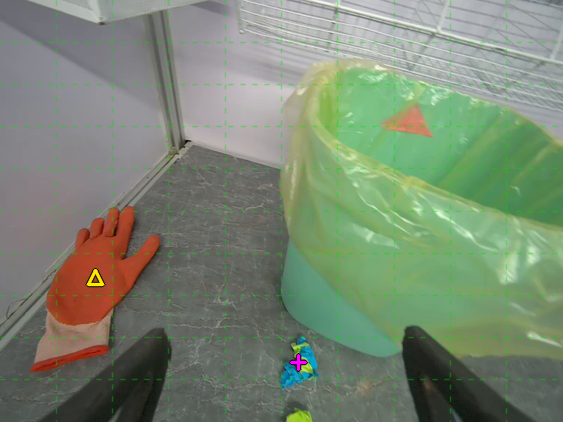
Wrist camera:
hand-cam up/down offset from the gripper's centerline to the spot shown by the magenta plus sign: 20.4 centimeters down
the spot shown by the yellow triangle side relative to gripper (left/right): Left
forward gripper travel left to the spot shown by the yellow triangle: 18.6 centimeters
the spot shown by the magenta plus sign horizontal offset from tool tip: 2.4 centimeters to the right
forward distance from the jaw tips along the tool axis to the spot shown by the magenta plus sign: 12.1 centimeters
